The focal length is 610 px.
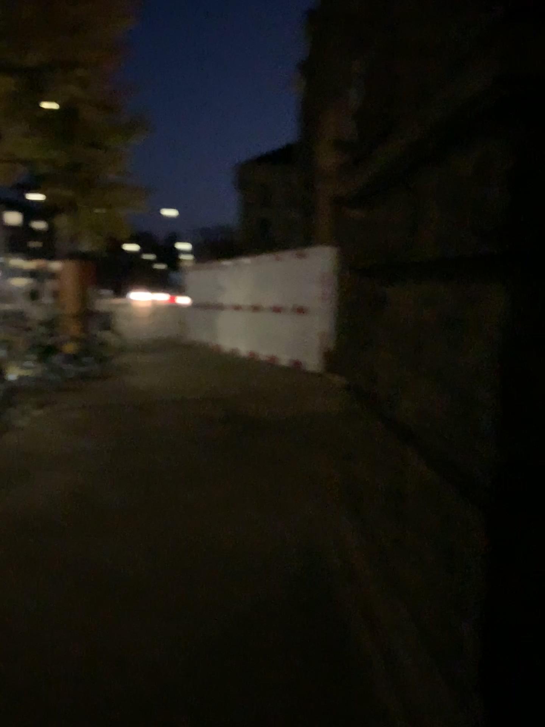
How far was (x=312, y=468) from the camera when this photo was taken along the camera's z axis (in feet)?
15.5

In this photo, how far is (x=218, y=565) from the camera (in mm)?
3012

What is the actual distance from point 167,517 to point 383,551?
171 centimetres

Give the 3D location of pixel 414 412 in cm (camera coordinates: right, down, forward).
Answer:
(44, 17, 190)

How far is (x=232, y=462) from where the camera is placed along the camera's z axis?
488cm

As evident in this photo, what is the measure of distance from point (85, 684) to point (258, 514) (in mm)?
1738

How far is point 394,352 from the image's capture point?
7.10 ft

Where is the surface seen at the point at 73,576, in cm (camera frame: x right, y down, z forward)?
(-93, 104, 289)

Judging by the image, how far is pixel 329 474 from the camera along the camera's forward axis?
4.53 metres

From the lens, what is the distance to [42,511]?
3777mm

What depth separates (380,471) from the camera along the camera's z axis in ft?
7.82

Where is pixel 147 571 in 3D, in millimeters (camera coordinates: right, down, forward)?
(-594, 1033, 2945)

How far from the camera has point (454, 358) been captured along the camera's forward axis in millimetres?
1562

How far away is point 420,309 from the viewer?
6.19 feet
